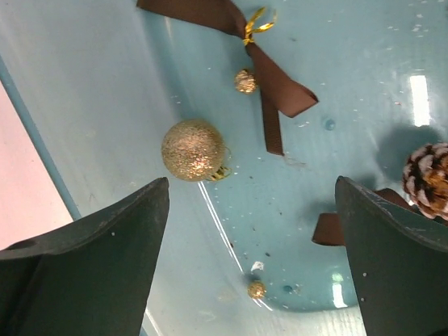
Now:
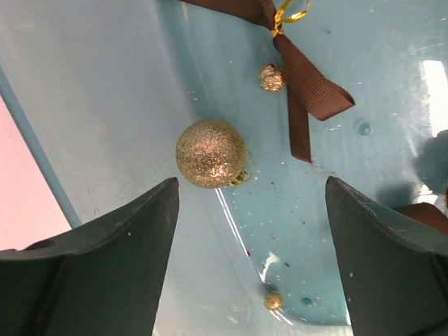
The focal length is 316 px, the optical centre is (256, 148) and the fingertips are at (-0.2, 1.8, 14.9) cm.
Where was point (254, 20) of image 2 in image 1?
[228, 31]
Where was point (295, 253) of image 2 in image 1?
[274, 242]
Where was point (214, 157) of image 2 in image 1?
[195, 151]
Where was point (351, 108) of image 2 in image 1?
[316, 106]
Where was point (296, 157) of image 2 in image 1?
[271, 152]
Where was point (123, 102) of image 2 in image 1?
[113, 107]
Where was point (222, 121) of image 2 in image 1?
[203, 121]
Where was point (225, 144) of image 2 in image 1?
[205, 140]
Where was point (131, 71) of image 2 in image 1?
[120, 78]
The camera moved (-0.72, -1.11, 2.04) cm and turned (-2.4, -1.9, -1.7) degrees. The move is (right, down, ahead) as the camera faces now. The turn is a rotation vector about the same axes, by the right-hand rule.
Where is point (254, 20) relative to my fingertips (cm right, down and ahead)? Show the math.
Match in image 1: (228, 31)
Lens distortion: small
Without the rotation = (228, 31) rotated by (2.4, 1.9, 1.7) degrees = (242, 15)
Parallax in x = 242 - 254 = -12 px
Pixels from centre = 242 - 256 = -14 px
Depth = (focal length * move right - pixels from centre * move ahead) / parallax = (316 * (-0.72) - (-14) * 2.04) / (-12) = (-227.52 - (-28.56)) / (-12) = -198.96 / (-12) = 16.6 cm
Right of the camera = (x - centre x) * depth / focal length = (254 - 256) * 16.6 / 316 = -0.1 cm
Down from the camera = (y - centre y) * depth / focal length = (20 - 148) * 16.6 / 316 = -6.7 cm
From the fingertips = (right, down, depth) - fingertips = (-0.1, -6.7, 16.6) - (-0.2, 1.8, 14.9) = (0.1, -8.5, 1.7) cm
Would closing now pinch that exact spot? no
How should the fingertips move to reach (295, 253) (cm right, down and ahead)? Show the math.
Match in image 1: (274, 242)
Lens distortion: small
Without the rotation = (274, 242) rotated by (2.4, 1.9, 1.7) degrees = (282, 229)
Parallax in y = 229 - 253 = -24 px
Pixels from centre = 229 - 148 = 81 px
Depth = (focal length * move down - pixels from centre * move ahead) / parallax = (316 * (-1.11) - 81 * 2.04) / (-24) = (-350.76 - 165.24) / (-24) = -516 / (-24) = 21.5 cm
Right of the camera = (x - centre x) * depth / focal length = (295 - 256) * 21.5 / 316 = 2.7 cm
Down from the camera = (y - centre y) * depth / focal length = (253 - 148) * 21.5 / 316 = 7.1 cm
From the fingertips = (right, down, depth) - fingertips = (2.7, 7.1, 21.5) - (-0.2, 1.8, 14.9) = (2.9, 5.3, 6.6) cm
Would closing now pinch that exact spot? no
